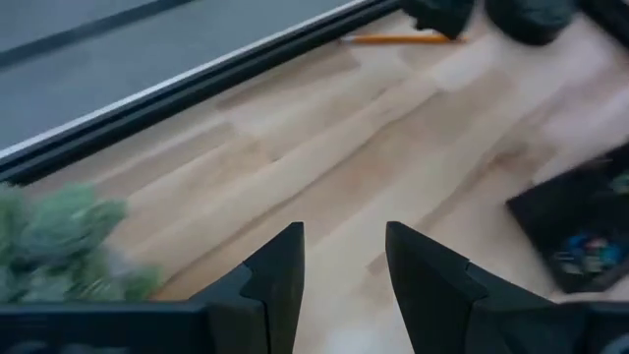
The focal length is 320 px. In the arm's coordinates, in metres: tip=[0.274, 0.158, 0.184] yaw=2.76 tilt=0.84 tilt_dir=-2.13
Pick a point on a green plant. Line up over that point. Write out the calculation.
Green plant: pixel (59, 236)
Going straight down, the gripper lands at: (288, 299)
Error right in the picture: about -0.128 m
Error up in the picture: about 0.013 m
Picture right, in the arm's axes = (cos(yaw), sin(yaw)) = (cos(2.76), sin(2.76)) = (-0.928, 0.372)
Picture up, in the arm's axes = (-sin(yaw), cos(yaw)) = (-0.372, -0.928)
Move = error right * picture right + error up * picture up = -0.128 * (-0.928, 0.372) + 0.013 * (-0.372, -0.928) = (0.114, -0.060) m
Target = tip + move = (0.274, 0.158) + (0.114, -0.060) = (0.388, 0.098) m
Distance to move = sqrt(0.114^2 + (-0.060)^2) = 0.129 m
Already lined up (within 0.02 m)? 0.129 >= 0.02, so no
